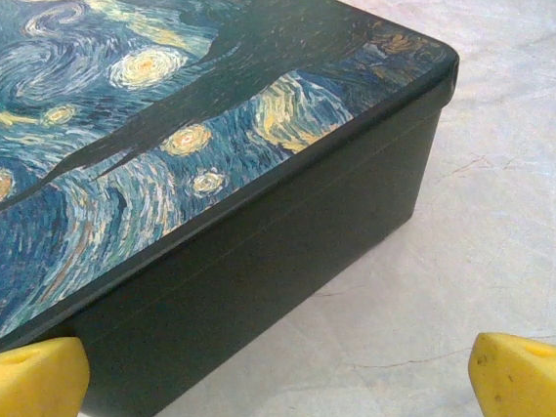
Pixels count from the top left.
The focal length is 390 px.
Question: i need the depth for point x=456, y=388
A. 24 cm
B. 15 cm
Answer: B

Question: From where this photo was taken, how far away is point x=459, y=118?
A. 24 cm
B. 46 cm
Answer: A

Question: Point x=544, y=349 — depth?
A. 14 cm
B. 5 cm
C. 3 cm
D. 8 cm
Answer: D

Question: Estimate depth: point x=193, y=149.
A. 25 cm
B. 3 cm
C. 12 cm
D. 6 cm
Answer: C

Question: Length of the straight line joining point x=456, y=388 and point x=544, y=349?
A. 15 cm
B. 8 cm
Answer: B

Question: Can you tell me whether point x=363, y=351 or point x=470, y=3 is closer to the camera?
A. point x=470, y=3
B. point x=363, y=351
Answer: B

